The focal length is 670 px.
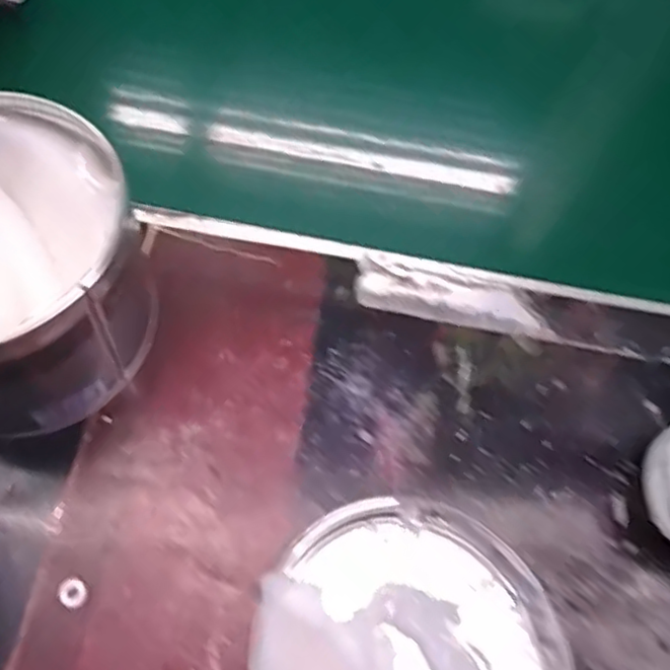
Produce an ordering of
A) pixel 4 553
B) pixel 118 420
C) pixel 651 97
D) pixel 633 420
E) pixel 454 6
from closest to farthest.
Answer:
1. pixel 4 553
2. pixel 118 420
3. pixel 633 420
4. pixel 454 6
5. pixel 651 97

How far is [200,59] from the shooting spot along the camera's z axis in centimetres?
67.0

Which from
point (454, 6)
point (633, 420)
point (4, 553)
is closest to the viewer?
point (4, 553)

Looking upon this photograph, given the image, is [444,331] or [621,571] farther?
[444,331]

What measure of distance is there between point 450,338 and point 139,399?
167 mm

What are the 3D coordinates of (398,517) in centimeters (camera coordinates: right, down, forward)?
(2.9, 8.3, 33.2)

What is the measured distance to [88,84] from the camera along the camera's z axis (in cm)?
65.9

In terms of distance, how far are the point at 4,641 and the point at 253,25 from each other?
1.895 ft

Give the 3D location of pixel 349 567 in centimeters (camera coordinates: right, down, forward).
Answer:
(0.5, 10.2, 32.1)

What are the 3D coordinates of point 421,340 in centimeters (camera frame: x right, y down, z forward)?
(4.6, 0.1, 37.2)

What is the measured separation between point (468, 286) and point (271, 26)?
41.8 cm

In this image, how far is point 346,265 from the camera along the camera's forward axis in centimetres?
38.5

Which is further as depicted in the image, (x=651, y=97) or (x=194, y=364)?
(x=651, y=97)

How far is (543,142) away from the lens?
0.77m

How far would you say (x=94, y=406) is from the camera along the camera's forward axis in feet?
1.09

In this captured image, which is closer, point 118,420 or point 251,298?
point 118,420

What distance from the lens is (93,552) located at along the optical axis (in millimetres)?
309

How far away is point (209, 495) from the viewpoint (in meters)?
0.33

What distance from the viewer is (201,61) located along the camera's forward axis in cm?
67.2

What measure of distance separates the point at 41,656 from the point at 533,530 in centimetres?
22.3

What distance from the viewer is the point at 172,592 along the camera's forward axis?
30.8 cm

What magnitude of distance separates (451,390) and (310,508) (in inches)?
3.74

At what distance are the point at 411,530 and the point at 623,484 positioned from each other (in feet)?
0.36
